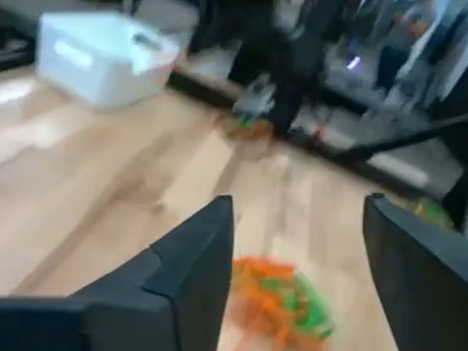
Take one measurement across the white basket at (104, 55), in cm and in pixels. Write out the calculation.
Actual size ≈ 19.3 cm
Edges: (40, 26), (162, 86)
Apparent size = √((162 − 40)² + (86 − 26)²) = 136 px
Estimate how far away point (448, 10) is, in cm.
436.0
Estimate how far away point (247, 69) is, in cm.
105.7
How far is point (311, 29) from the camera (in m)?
0.67
